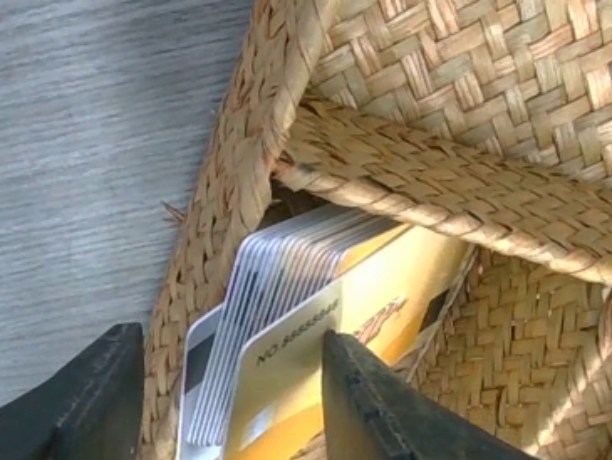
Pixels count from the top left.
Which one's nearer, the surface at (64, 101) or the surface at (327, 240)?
the surface at (327, 240)

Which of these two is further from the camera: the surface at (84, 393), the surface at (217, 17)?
the surface at (217, 17)

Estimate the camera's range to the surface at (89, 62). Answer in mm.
176 mm

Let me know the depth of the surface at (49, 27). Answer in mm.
170 mm

